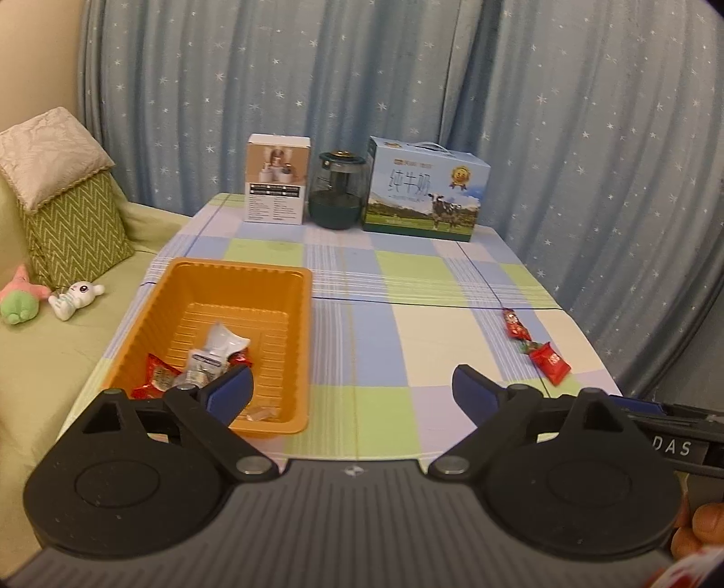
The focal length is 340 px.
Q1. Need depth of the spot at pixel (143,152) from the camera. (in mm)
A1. 1131 mm

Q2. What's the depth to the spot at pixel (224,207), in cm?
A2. 78.2 cm

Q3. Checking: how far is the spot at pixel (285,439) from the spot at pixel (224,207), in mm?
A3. 628 mm

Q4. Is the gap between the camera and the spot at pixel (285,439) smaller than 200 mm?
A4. No

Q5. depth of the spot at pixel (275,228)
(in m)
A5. 0.725 m

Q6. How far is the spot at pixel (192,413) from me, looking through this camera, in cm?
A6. 7.8 cm

